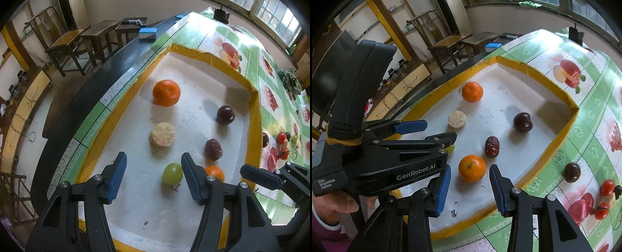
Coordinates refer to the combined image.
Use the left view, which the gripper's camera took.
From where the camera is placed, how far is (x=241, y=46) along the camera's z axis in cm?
22.2

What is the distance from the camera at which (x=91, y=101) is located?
168mm

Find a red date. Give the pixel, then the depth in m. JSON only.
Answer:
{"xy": [214, 149], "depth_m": 0.139}

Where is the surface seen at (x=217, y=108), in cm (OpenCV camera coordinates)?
(10.6, -3.0, 17.6)

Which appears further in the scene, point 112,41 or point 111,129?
point 112,41

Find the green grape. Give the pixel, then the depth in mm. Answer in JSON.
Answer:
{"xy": [172, 173], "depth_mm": 125}

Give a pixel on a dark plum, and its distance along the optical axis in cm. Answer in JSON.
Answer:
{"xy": [225, 115], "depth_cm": 15.2}

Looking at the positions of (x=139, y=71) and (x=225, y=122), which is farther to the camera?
(x=139, y=71)

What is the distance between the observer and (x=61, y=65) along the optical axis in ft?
3.679

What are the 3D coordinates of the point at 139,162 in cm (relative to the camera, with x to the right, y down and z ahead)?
(-1.7, 4.5, 14.1)

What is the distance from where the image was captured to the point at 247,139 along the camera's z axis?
15.0 centimetres

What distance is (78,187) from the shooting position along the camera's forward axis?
6.7 cm

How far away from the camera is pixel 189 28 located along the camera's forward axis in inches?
8.26

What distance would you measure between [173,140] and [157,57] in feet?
0.382

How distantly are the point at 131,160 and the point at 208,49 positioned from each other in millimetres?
271

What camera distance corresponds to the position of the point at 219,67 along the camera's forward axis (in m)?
0.166

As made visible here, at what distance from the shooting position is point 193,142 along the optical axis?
15.6cm

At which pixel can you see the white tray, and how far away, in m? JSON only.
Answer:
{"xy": [193, 52], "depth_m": 0.167}

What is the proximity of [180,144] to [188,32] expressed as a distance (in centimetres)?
25.4

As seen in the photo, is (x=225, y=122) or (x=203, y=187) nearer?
(x=203, y=187)

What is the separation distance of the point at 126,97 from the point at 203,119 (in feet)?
0.374
